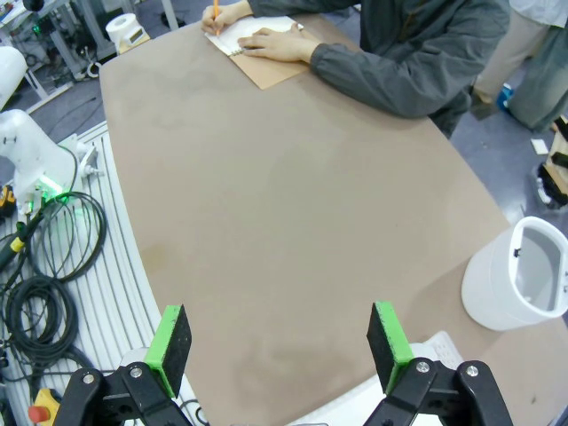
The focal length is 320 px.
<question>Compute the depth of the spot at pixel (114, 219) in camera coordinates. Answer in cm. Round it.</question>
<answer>I'd say 67 centimeters.</answer>
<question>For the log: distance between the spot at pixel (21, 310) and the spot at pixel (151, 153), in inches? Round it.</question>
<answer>approx 20 inches</answer>
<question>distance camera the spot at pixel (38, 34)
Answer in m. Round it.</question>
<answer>That's 1.67 meters.</answer>
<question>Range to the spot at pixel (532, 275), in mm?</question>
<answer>It's roughly 395 millimeters from the lens.</answer>
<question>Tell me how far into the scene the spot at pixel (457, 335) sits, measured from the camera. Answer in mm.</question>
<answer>Somewhere near 420 millimeters.</answer>
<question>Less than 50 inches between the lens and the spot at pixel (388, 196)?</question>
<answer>Yes.</answer>
